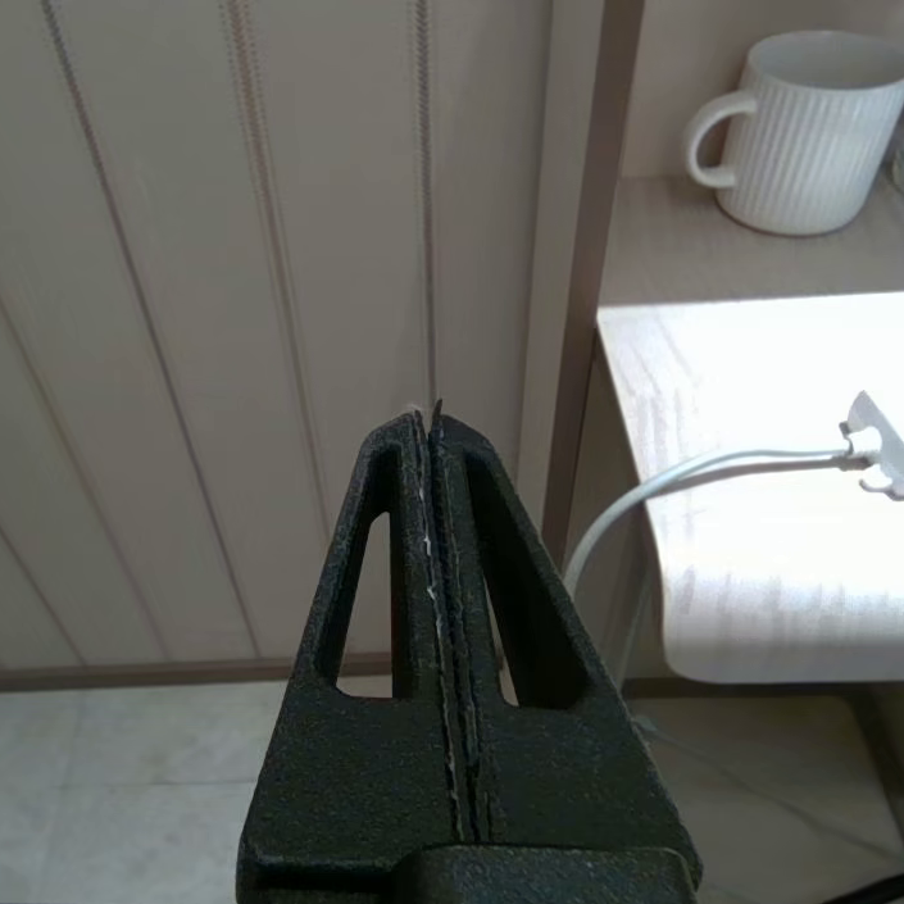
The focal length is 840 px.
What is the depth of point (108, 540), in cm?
92.5
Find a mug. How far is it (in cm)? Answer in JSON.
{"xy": [814, 107], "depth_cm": 46.1}
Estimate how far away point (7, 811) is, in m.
1.030
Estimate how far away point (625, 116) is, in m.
0.392
